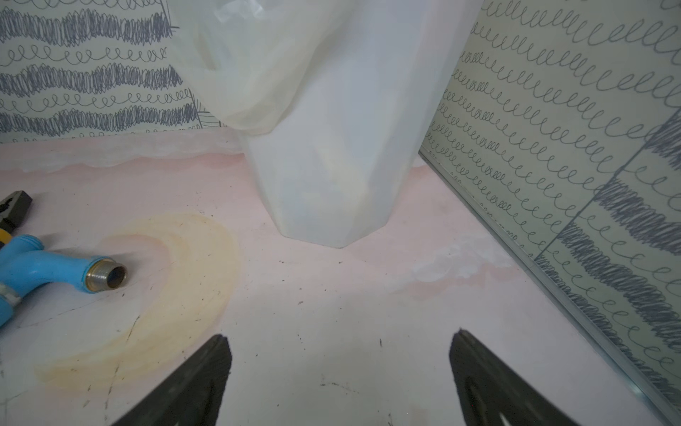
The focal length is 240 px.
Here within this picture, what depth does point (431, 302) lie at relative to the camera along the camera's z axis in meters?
0.21

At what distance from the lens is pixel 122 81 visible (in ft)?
1.14

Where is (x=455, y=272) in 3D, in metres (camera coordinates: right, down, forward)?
(0.116, 0.059, 0.234)

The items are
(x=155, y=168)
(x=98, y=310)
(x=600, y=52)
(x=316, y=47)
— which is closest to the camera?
(x=316, y=47)

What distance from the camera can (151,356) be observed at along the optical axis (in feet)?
0.55

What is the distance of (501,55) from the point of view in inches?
11.98

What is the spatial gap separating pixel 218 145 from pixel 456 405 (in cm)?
38.9

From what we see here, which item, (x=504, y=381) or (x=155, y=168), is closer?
(x=504, y=381)

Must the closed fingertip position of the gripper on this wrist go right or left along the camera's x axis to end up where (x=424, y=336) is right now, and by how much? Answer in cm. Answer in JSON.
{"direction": "right", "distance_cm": 6.9}

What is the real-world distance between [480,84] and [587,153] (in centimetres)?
16.2

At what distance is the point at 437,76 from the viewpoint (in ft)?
0.48

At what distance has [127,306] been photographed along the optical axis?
190mm

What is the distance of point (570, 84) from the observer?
9.37 inches

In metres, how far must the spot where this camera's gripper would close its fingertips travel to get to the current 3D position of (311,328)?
0.10

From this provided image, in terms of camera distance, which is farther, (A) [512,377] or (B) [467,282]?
(B) [467,282]

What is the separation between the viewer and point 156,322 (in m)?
0.18

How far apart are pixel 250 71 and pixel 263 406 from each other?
0.605ft

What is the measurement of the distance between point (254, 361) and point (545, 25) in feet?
1.34

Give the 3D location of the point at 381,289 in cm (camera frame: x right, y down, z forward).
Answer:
(4.0, 6.8, 21.6)

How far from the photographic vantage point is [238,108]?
13.1 centimetres

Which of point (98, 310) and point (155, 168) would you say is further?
point (155, 168)

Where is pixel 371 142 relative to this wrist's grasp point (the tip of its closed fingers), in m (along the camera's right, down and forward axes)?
(0.022, -0.091, 0.060)

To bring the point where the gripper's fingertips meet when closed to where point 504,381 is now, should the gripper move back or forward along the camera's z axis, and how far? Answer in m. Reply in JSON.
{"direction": "back", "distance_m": 0.028}

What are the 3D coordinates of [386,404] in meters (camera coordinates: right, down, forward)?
(0.033, 0.122, 0.159)

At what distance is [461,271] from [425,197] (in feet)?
0.32

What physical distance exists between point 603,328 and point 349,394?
27.1 cm

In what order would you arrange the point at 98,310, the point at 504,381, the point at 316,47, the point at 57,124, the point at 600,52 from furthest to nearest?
the point at 57,124, the point at 600,52, the point at 98,310, the point at 316,47, the point at 504,381
